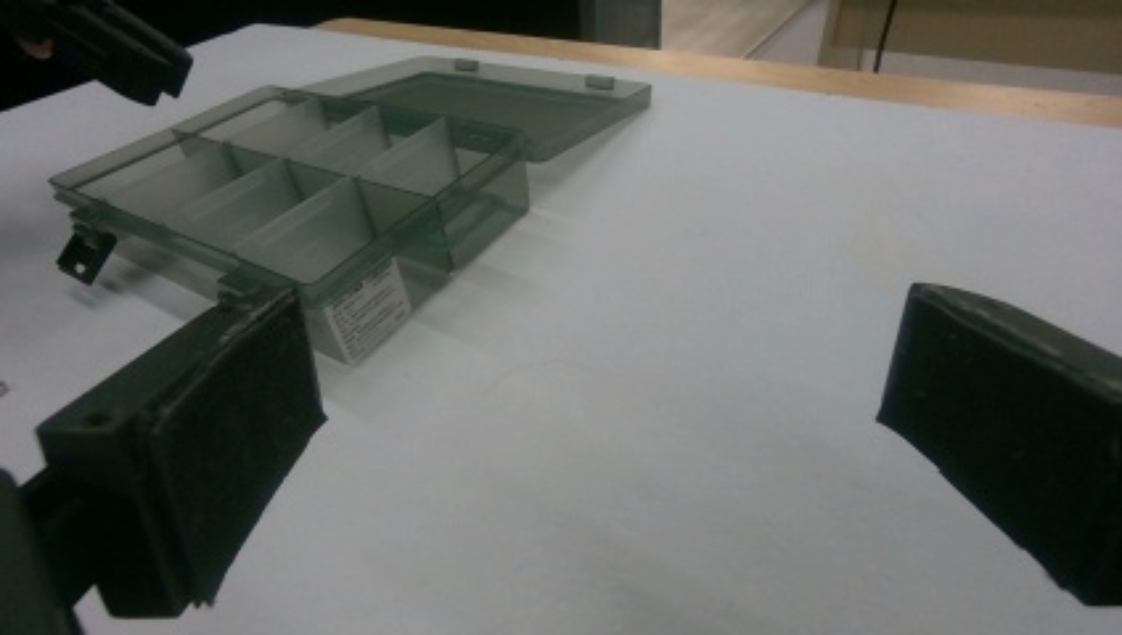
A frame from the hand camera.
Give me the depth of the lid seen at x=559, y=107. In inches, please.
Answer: Estimated at 15.3 in.
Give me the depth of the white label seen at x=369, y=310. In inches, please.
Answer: Estimated at 8.6 in.
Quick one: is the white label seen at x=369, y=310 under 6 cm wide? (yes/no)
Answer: Yes.
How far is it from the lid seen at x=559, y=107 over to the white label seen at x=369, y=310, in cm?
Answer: Somewhere around 23.1 cm.
